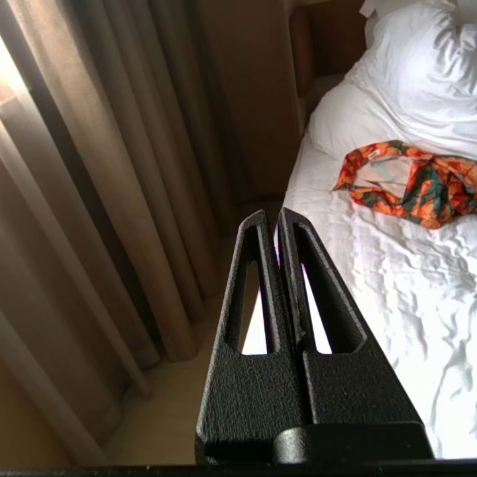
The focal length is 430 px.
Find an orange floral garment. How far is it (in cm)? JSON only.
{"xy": [455, 184], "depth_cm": 105.9}
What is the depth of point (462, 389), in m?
0.71
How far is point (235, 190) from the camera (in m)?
2.37
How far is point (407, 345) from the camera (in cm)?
80.8
